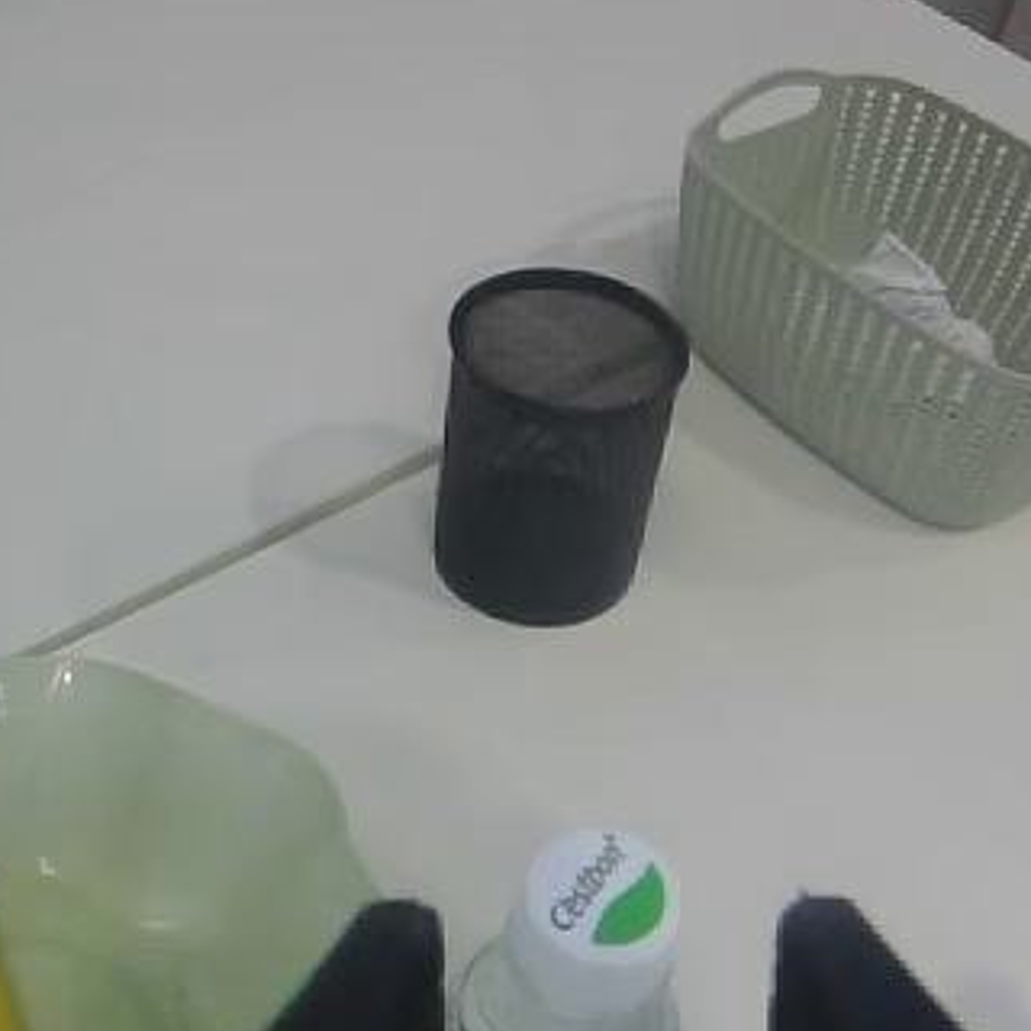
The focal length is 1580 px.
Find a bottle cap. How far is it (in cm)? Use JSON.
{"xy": [594, 923], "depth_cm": 29.0}
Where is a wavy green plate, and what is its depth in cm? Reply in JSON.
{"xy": [159, 858], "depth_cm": 46.7}
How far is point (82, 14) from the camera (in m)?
0.85
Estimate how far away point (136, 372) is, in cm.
65.8
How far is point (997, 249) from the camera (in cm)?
73.0
